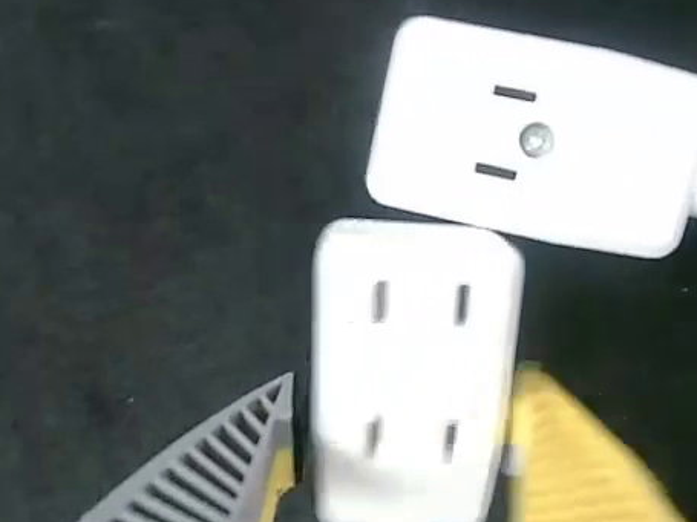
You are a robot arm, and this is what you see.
- Checking: how far is point [578, 192] from my camera right now in millimetres?
= 103
- Which of these two is further from the camera: the white double outlet at pixel [415, 374], point [336, 196]?
= point [336, 196]
- Is it more than 49 mm from the camera to point [546, 141]?
= Yes
- How far does the camera sit from the single outlet at pixel [546, 137] in millimetres?
= 103
- Can you tell how far point [539, 14] is from the camera in millimetres?
= 117
- What distance is there between the single outlet at pixel [546, 137] and point [216, 473] in millimetres?
= 68
- How far off is point [357, 316] from whoever took this picture in millimetres?
= 103
